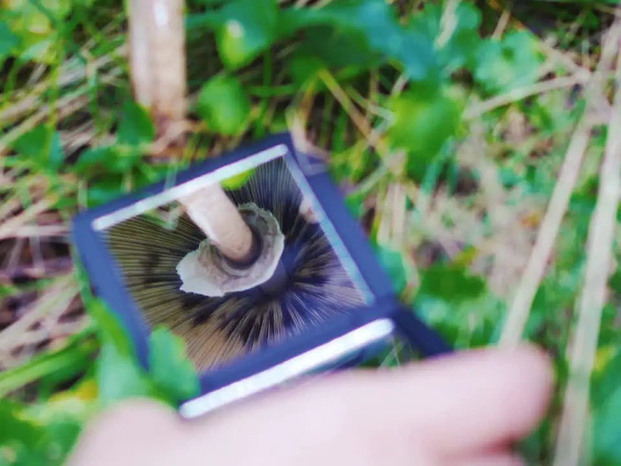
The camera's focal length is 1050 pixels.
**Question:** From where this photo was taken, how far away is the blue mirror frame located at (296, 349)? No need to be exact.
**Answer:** 0.23 m from the camera.

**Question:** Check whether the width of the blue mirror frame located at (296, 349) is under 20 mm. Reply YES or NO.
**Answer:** NO

